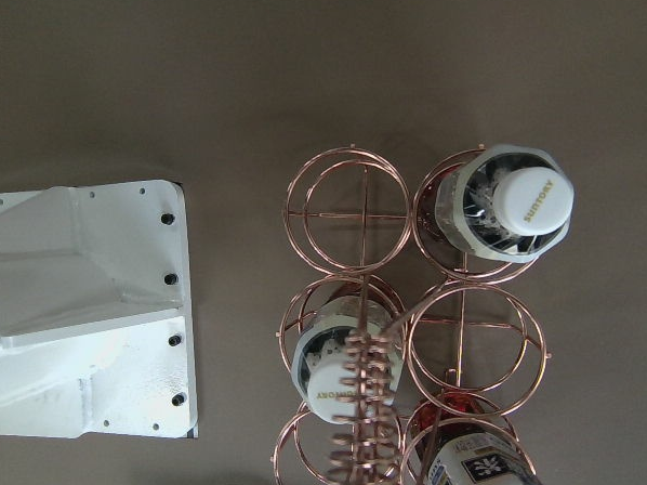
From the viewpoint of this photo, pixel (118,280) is 50.1 cm away.
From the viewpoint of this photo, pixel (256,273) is 48.2 cm away.
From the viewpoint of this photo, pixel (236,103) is 48.1 cm away.
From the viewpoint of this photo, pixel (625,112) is 39.9 cm away.
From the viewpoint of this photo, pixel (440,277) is 43.9 cm away.
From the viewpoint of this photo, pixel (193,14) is 48.9 cm away.
